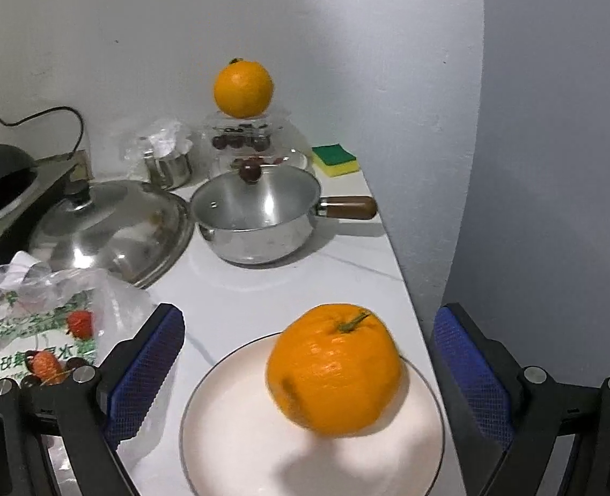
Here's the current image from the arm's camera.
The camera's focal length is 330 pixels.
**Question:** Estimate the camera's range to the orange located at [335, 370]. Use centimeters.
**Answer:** 18.4 cm

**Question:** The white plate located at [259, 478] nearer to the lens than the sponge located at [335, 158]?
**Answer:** Yep

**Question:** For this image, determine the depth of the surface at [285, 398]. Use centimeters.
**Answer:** 19.7 cm

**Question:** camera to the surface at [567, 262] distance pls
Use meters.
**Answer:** 0.263 m

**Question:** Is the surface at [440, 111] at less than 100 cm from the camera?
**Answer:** Yep

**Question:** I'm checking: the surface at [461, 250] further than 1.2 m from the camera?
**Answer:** Nope

